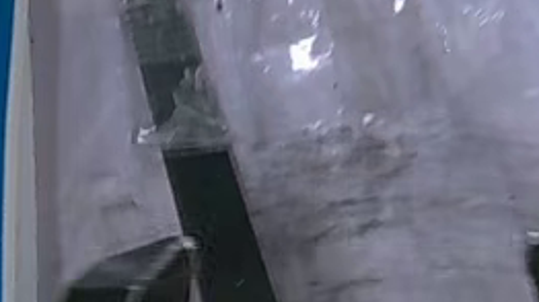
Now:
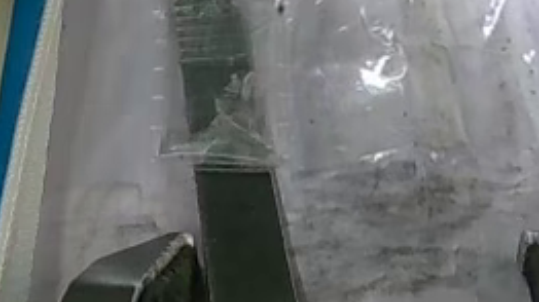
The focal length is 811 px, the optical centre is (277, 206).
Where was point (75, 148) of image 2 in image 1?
[59, 153]
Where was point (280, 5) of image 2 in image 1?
[218, 3]
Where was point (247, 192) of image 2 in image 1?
[210, 169]
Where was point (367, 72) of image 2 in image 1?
[300, 53]
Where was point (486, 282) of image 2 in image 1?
[419, 220]
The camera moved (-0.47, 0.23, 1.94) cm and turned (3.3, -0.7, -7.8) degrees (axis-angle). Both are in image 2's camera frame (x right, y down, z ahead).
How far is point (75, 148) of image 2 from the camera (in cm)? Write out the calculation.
In image 1: (59, 153)
Lens distortion: small
With the camera's turn undone = (59, 153) rotated by (-3.3, 0.7, 7.8) degrees = (76, 172)
Shift in y = 172 − 148 = 24 px
Pixels from centre = 172 − 206 = -34 px
Depth = (focal length × move down − pixels from centre × move ahead) / shift = (811 × 0.23 − (-34) × 1.94) / 24 = (186.53 − (-65.96)) / 24 = 252.49 / 24 = 10.5 cm
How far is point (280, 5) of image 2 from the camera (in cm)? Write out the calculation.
In image 1: (218, 3)
Lens distortion: small
With the camera's turn undone = (218, 3) rotated by (-3.3, 0.7, 7.8) degrees = (253, 47)
Shift in y = 47 − 5 = 42 px
Pixels from centre = 47 − 206 = -159 px
Depth = (focal length × move down − pixels from centre × move ahead) / shift = (811 × 0.23 − (-159) × 1.94) / 42 = (186.53 − (-308.46)) / 42 = 494.99 / 42 = 11.8 cm
